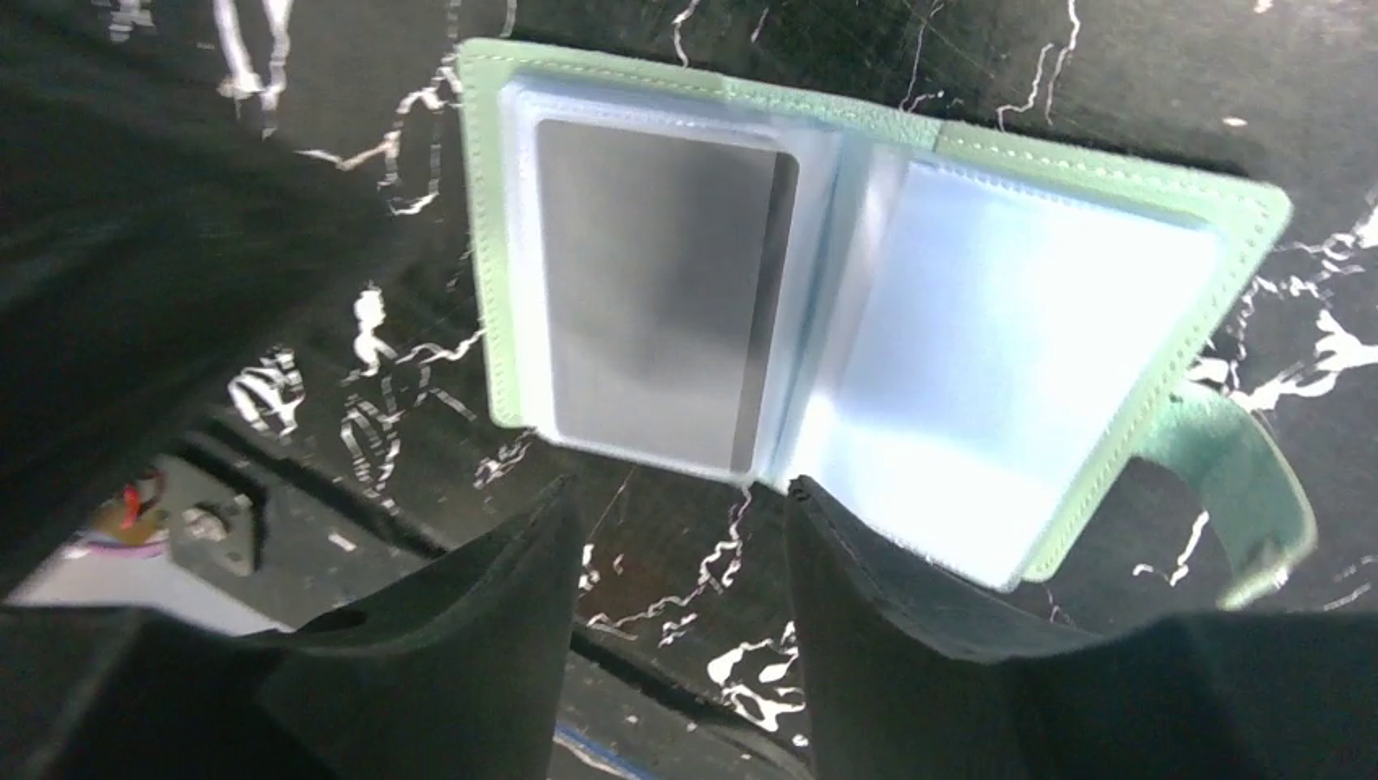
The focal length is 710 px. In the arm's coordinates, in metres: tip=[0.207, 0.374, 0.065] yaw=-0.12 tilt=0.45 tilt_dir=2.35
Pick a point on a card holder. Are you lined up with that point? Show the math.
Card holder: pixel (839, 291)
Where the gripper would land: (726, 406)
Error right in the picture ~ 0.023 m
Error up in the picture ~ 0.033 m
Picture right, in the arm's axes = (cos(yaw), sin(yaw)) = (cos(-0.12), sin(-0.12)) = (0.993, -0.120)
Picture up, in the arm's axes = (-sin(yaw), cos(yaw)) = (0.120, 0.993)
Move = error right * picture right + error up * picture up = 0.023 * (0.993, -0.120) + 0.033 * (0.120, 0.993) = (0.027, 0.030) m
Target = tip + move = (0.207, 0.374) + (0.027, 0.030) = (0.234, 0.404) m
Distance to move = sqrt(0.027**2 + 0.030**2) = 0.040 m
Lined up (within 0.02 m)? 0.040 >= 0.02, so no
